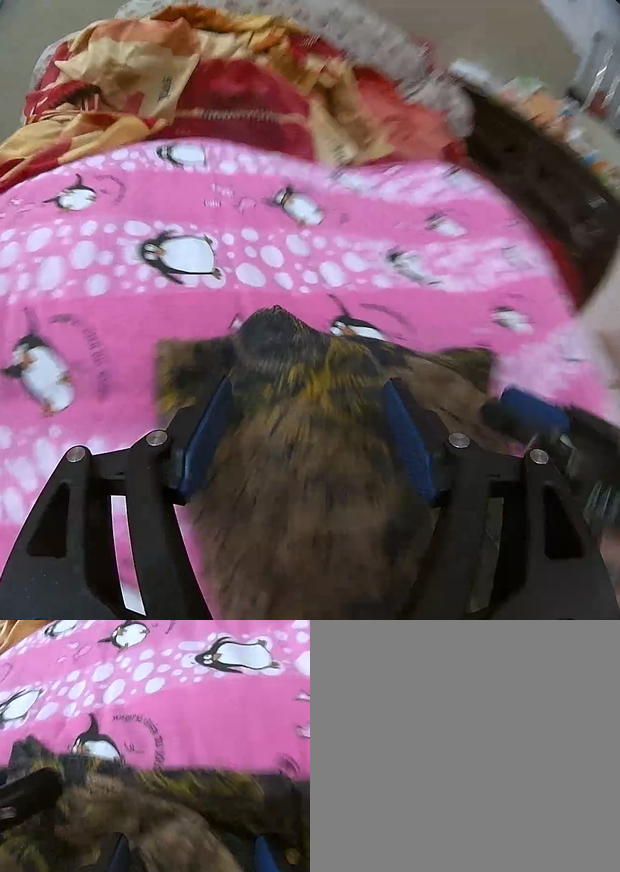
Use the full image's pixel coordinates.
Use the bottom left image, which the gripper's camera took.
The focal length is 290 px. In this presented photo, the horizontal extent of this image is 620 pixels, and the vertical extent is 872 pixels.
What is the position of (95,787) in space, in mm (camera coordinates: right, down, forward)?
(-28, 19, 135)

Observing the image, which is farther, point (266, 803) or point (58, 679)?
point (58, 679)

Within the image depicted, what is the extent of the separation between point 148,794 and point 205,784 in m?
0.025

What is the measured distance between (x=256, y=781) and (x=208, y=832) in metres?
0.026

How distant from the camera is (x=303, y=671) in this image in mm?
148

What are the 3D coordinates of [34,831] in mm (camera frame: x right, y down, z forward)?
(-63, 43, 140)

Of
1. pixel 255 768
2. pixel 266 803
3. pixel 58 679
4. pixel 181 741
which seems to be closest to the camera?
pixel 266 803

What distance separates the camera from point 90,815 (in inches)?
5.06

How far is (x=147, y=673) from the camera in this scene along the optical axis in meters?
0.197

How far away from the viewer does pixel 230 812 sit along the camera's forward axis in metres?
0.105

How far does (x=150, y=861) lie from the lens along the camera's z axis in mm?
104

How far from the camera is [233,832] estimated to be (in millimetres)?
106

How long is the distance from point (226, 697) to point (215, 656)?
0.158 ft

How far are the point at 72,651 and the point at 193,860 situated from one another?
241mm

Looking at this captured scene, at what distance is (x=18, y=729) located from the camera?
0.713 ft

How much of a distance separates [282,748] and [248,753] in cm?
1.6

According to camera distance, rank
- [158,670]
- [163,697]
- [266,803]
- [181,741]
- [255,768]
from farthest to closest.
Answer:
[158,670] → [163,697] → [181,741] → [255,768] → [266,803]

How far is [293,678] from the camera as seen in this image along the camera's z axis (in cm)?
14.5

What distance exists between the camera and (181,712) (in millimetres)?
155

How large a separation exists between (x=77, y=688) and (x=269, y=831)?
18.3cm

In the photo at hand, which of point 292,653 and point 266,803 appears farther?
point 292,653

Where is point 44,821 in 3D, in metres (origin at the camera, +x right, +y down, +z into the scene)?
(-0.057, 0.038, 0.139)

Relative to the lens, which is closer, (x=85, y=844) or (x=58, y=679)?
(x=85, y=844)
